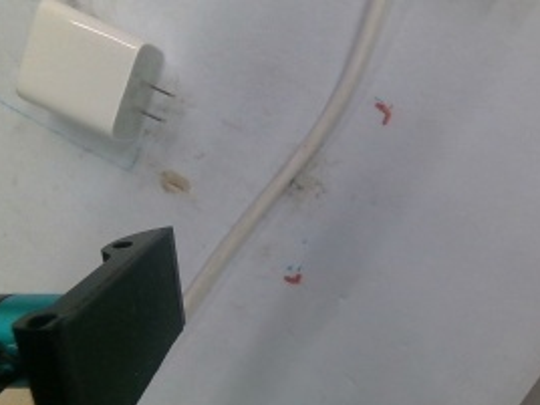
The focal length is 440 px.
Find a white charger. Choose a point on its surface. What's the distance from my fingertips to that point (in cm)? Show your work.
Where the fingertips would meet: pixel (371, 270), depth ≈ 11.4 cm
White charger: pixel (89, 67), depth ≈ 19.3 cm
Forward = object depth - fingertip depth = 19.3 - 11.4 = 7.9 cm
Right of the fingertips ≈ -11.8 cm
Down from the fingertips ≈ -8.5 cm
Distance = sqrt(forward^2 + right^2 + down^2) = sqrt(7.9^2 + (-11.8)^2 + (-8.5)^2) = 16.5 cm
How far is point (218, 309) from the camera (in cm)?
23.7
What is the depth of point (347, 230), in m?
0.226
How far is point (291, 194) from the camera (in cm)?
22.5
